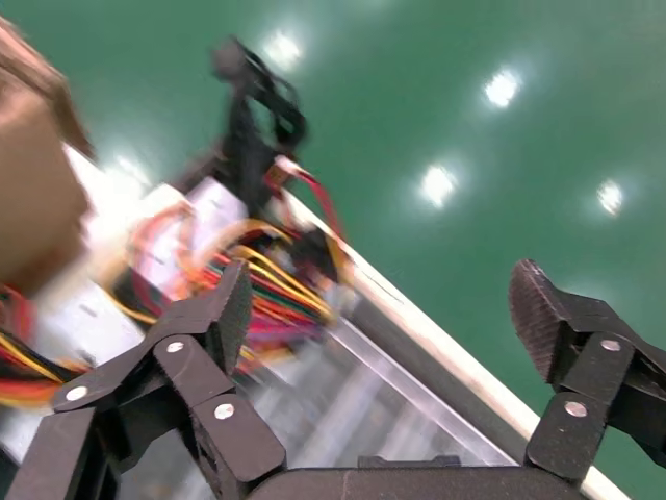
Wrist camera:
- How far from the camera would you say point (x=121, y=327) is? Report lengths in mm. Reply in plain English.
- It's 254 millimetres away.
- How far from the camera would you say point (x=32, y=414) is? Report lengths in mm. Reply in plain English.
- About 229 millimetres.
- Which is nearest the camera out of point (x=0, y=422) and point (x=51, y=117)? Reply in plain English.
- point (x=0, y=422)
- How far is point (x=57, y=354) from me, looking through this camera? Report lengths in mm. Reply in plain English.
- Roughly 237 millimetres from the viewpoint.
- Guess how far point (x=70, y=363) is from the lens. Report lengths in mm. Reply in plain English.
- 235 millimetres or so.
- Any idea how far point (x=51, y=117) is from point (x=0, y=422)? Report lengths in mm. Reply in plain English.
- approx 167 millimetres
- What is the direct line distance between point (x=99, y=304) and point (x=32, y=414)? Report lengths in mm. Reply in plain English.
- About 61 millimetres.
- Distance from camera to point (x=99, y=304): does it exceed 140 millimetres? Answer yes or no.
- yes
